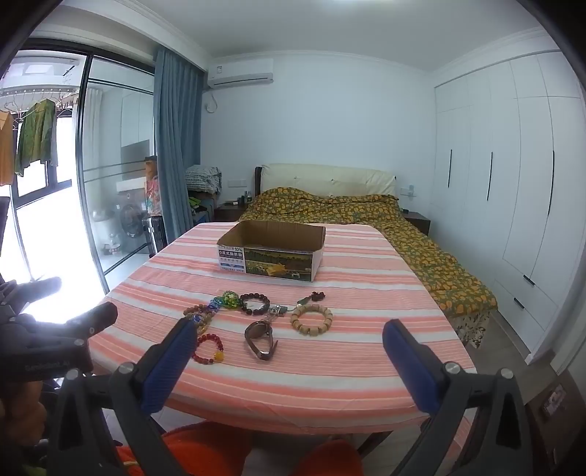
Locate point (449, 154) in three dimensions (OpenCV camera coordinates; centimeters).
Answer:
(199.7, -122.6, 206.9)

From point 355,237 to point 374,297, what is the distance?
0.42 meters

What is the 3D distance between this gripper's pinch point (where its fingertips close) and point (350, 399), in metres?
0.25

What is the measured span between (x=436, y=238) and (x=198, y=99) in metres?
3.65

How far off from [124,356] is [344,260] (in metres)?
0.66

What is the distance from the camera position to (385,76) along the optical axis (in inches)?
80.66

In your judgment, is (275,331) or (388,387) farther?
(275,331)

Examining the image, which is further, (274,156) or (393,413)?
(274,156)

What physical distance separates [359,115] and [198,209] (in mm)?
2307

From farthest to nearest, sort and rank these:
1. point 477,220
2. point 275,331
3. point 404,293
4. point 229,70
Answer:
point 229,70
point 477,220
point 404,293
point 275,331

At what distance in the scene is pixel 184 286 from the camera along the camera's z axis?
0.56 m

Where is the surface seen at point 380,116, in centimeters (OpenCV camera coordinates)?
(116.0, -174.1, 230.1)

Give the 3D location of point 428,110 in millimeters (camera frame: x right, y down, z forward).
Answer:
(1896, -1940, 2149)

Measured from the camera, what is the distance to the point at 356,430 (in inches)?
10.15

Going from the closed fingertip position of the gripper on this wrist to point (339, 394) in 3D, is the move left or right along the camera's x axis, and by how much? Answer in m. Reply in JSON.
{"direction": "right", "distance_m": 0.074}

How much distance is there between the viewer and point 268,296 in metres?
0.53

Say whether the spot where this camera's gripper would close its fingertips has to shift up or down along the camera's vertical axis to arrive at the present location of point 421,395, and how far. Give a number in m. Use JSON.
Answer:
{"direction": "down", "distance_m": 0.023}

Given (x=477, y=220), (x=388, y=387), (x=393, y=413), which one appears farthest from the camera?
(x=477, y=220)

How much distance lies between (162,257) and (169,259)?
4.8cm

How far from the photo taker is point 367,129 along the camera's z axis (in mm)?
2394

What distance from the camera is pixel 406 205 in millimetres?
2727

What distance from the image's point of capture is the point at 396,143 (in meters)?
2.42

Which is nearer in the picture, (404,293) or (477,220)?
(404,293)

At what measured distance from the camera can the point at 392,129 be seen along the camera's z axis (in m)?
2.35

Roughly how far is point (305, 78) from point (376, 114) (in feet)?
3.29

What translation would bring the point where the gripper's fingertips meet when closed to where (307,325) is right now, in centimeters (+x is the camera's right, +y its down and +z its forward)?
(3.7, 10.9, 30.7)

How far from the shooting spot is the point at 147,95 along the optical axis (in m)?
1.67
